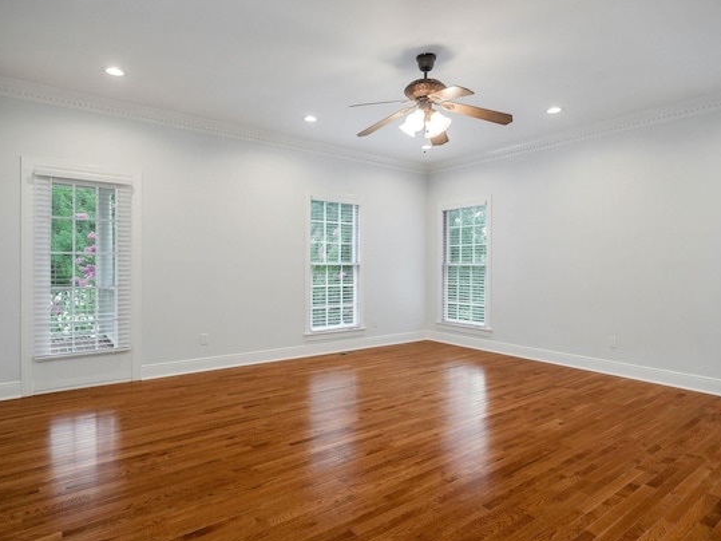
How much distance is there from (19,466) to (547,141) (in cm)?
602

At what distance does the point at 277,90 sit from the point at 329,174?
6.58ft

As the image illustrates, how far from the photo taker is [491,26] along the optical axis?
3043 millimetres

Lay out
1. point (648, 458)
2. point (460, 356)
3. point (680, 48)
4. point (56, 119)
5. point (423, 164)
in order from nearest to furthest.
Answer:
point (648, 458) < point (680, 48) < point (56, 119) < point (460, 356) < point (423, 164)

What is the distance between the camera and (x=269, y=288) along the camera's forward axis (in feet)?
18.3

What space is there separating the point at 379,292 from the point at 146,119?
377 centimetres

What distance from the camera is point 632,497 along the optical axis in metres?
2.37

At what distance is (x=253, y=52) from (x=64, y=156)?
7.35ft

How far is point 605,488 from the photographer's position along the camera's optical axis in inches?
96.8

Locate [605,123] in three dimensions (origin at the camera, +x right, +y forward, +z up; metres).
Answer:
(2.77, 5.05, 1.66)

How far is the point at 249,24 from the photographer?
3038 millimetres

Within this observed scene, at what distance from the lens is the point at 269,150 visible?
5565 mm

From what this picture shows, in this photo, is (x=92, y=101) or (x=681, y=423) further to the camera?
(x=92, y=101)

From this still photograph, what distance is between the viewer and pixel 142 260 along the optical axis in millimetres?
4638

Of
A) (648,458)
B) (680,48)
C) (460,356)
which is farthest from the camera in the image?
(460,356)

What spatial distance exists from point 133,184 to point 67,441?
2.61 meters

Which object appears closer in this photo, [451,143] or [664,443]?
[664,443]

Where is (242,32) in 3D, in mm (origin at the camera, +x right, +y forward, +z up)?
(-840, 3141, 1692)

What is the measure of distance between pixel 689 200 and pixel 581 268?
129 centimetres

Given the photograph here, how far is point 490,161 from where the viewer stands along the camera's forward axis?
6352mm

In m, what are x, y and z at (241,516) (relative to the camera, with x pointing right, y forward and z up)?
(-0.58, 2.16, -1.19)

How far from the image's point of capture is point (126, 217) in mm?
4546

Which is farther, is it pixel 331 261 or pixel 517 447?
pixel 331 261
